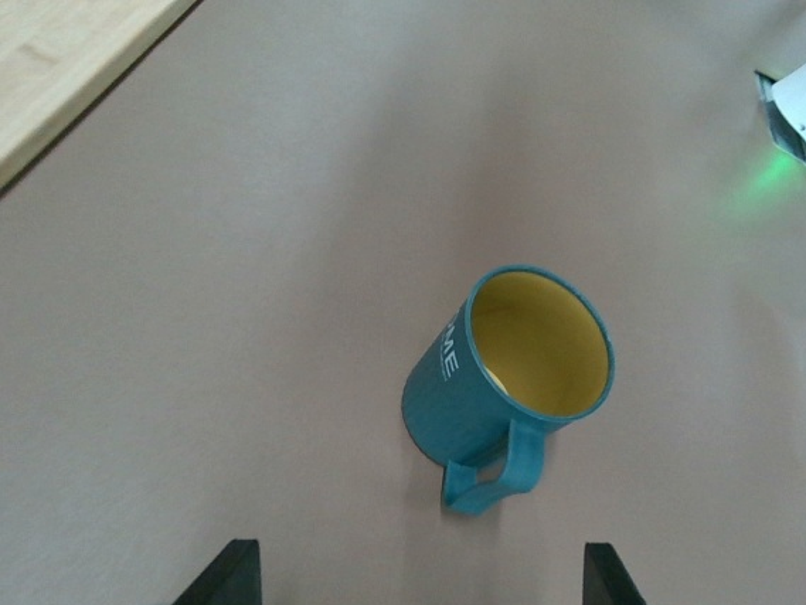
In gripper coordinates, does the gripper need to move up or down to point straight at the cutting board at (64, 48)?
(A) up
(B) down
(A)
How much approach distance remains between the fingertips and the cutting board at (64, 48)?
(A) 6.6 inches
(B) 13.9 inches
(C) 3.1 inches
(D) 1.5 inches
(A)
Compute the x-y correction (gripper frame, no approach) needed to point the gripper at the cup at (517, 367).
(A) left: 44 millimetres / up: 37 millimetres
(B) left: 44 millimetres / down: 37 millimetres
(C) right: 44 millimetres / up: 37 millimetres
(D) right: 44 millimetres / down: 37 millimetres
(C)
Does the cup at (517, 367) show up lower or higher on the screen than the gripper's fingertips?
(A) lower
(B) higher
(B)
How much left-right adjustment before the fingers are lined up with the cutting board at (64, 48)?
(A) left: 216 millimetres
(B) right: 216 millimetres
(A)
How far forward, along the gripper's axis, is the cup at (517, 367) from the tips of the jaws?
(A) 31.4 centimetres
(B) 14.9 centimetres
(B)
